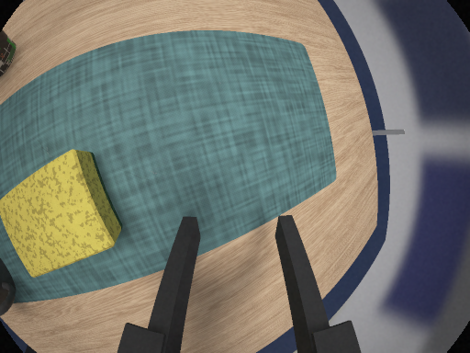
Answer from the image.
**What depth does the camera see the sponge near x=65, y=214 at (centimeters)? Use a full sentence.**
From the look of it, the sponge near x=65, y=214 is 7.4 centimetres from the camera.

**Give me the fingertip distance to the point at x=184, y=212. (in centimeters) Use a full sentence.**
The separation between the fingertips and the point at x=184, y=212 measures 5.2 centimetres.

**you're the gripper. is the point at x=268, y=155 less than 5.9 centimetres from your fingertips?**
No.

